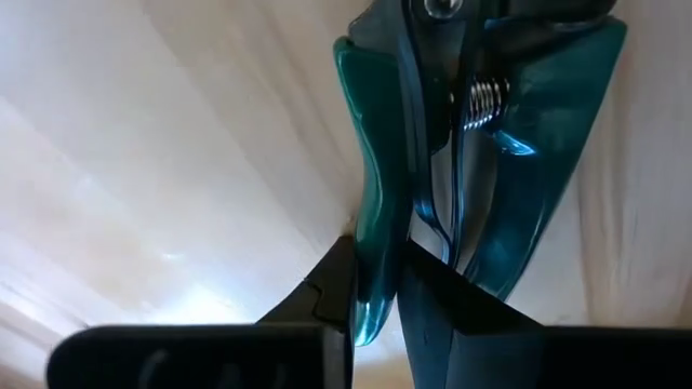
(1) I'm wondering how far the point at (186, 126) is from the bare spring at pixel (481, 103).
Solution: About 6 centimeters
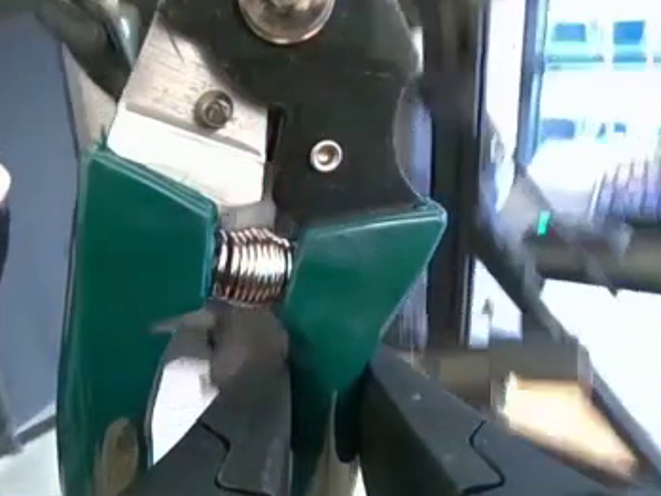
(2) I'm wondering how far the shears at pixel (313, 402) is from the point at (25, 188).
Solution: About 208 centimeters
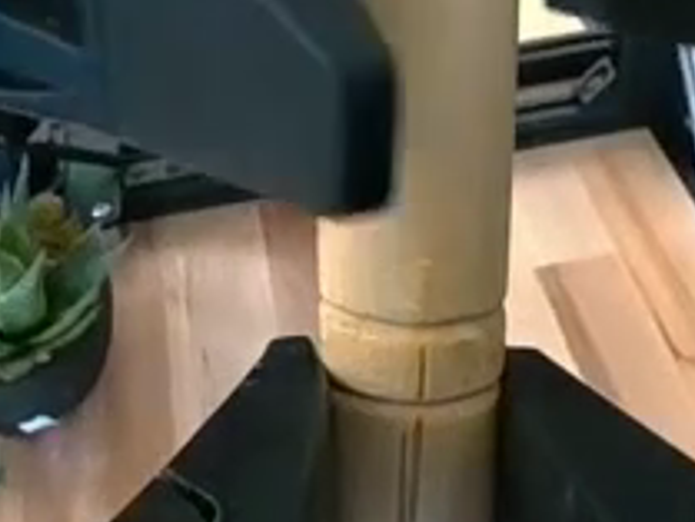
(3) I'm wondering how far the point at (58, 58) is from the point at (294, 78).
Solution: About 4 centimeters
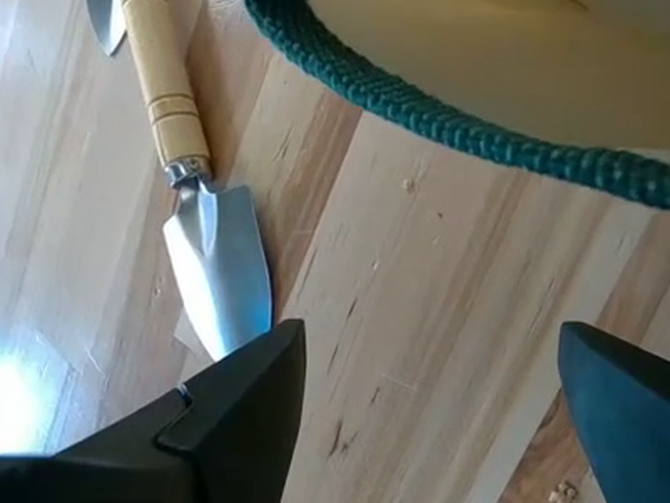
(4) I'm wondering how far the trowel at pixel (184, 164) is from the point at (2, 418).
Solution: About 19 centimeters
